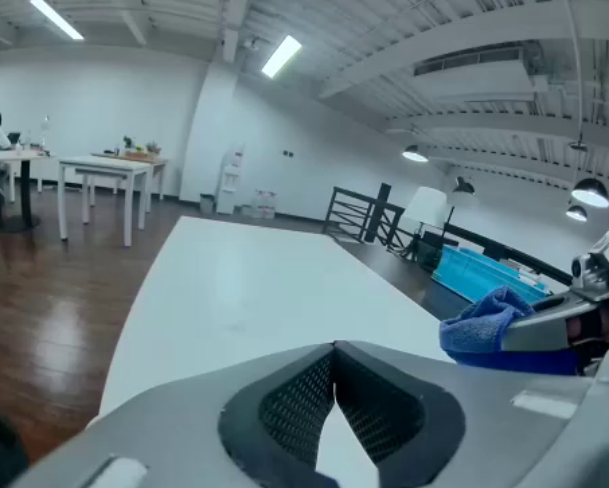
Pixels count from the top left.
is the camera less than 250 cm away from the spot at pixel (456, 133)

No.

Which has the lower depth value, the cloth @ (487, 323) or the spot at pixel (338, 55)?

Of the two, the cloth @ (487, 323) and the spot at pixel (338, 55), the one nearest the camera is the cloth @ (487, 323).

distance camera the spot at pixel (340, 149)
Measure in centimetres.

The camera sees the spot at pixel (340, 149) at a depth of 411.6 cm.

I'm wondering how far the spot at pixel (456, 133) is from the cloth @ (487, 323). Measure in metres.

The distance separating the cloth @ (487, 323) and the spot at pixel (456, 133) is roughly 4.949 m.

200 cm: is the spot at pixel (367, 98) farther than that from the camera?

Yes.

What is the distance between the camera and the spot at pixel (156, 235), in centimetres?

The camera sees the spot at pixel (156, 235) at a depth of 208.0 cm.

